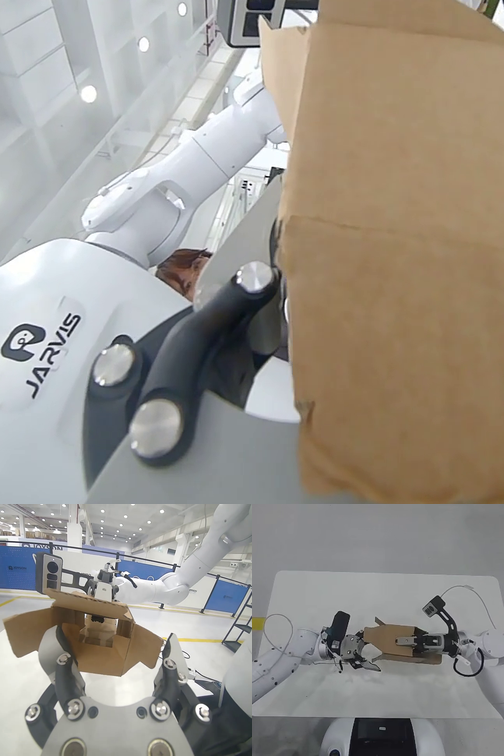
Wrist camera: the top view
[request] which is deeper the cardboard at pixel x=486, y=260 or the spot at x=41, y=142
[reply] spot at x=41, y=142
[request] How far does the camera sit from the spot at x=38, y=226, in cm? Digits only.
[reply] 507.4
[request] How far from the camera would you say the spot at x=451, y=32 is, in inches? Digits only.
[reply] 3.5
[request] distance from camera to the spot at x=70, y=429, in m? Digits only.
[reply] 0.349
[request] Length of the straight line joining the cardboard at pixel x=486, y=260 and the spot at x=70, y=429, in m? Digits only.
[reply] 0.373
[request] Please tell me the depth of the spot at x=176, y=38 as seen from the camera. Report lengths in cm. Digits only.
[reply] 635.1
